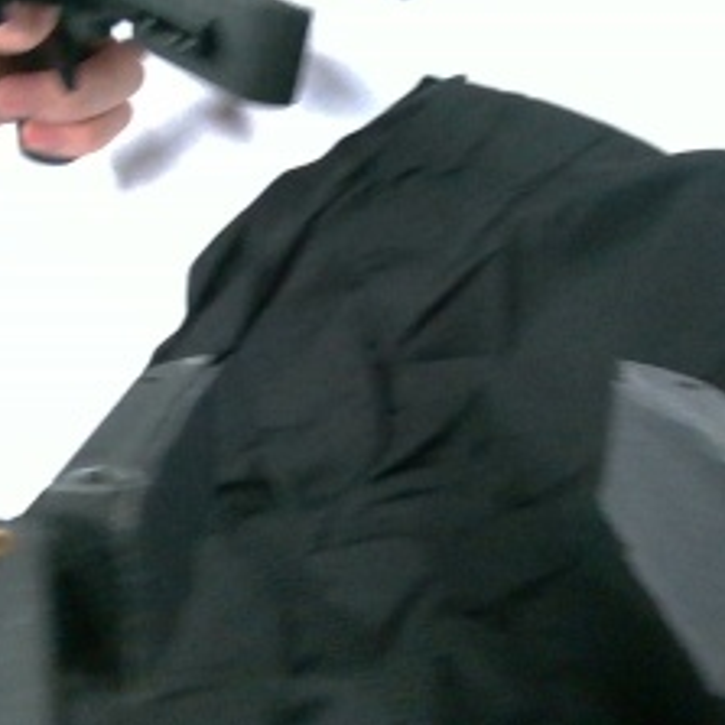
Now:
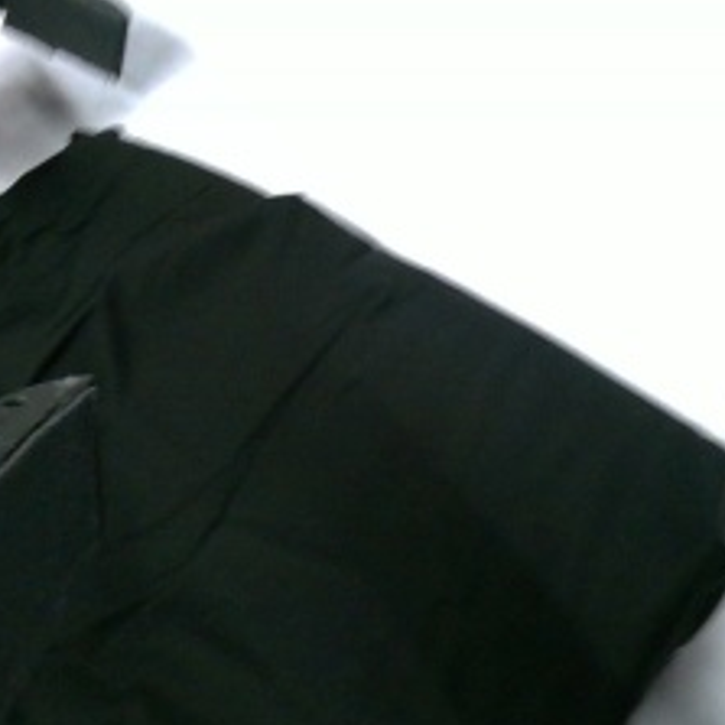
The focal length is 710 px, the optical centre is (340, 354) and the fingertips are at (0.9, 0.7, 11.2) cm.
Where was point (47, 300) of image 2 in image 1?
[424, 245]
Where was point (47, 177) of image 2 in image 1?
[412, 116]
